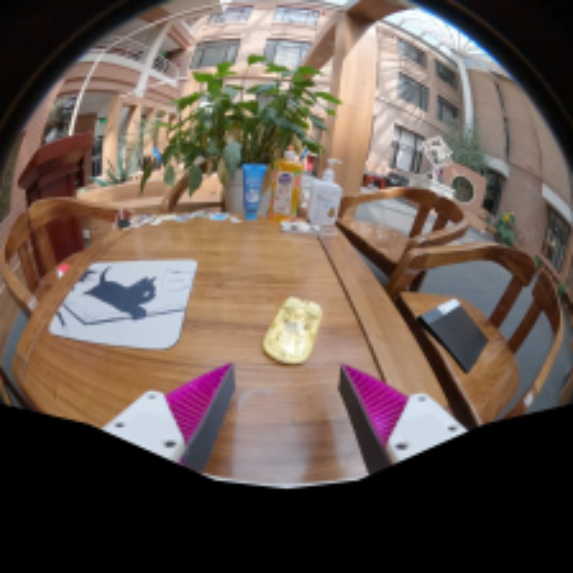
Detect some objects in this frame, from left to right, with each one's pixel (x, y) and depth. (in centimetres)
- gray cat mat: [141, 303]; 27.7 cm
- green potted plant: [223, 126]; 77.8 cm
- blue tube: [251, 172]; 54.5 cm
- orange liquid bottle: [285, 172]; 53.8 cm
- yellow soap dish: [290, 336]; 25.8 cm
- white pump bottle: [326, 198]; 58.4 cm
- wooden chair: [384, 246]; 104.4 cm
- black folder: [448, 323]; 56.2 cm

